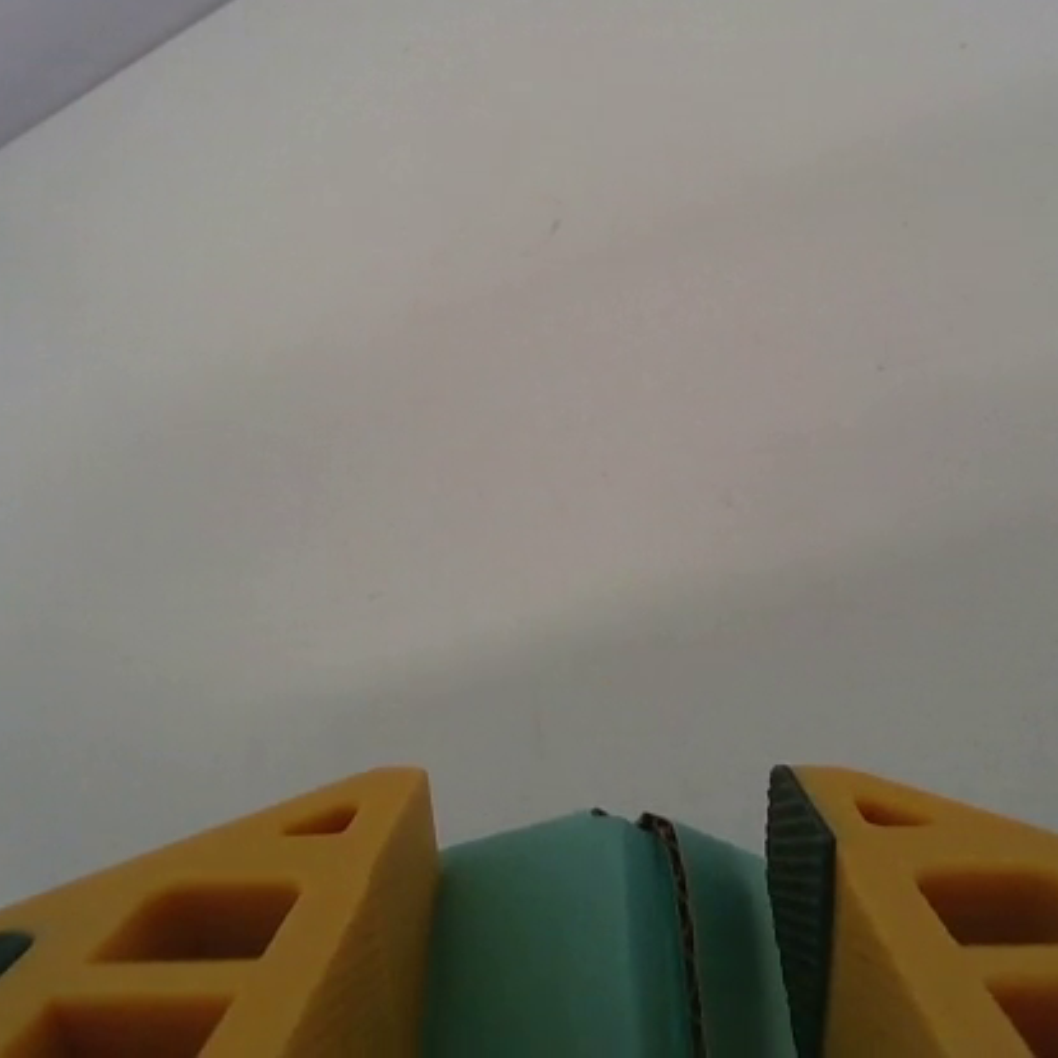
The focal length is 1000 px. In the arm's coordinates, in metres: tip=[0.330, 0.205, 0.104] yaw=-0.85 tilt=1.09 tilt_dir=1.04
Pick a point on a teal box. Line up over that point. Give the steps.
Teal box: at (562, 944)
Spot straight below the gripper: (628, 823)
Error right in the image ≈ -0.001 m
Error up in the image ≈ -0.011 m
Image right, in the arm's axes = (cos(yaw), sin(yaw)) = (cos(-0.85), sin(-0.85)) = (0.660, -0.751)
Image up, in the arm's axes = (-sin(yaw), cos(yaw)) = (0.751, 0.660)
Move = error right × image right + error up × image up = -0.001 × (0.660, -0.751) + (-0.011) × (0.751, 0.660) = (-0.009, -0.007) m
Target = tip + move = (0.330, 0.205) + (-0.009, -0.007) = (0.321, 0.198) m
Distance to move = √((-0.009)² + (-0.007)²) = 0.011 m
Lined up to begin with (within 0.02 m)? 0.011 < 0.02, so yes
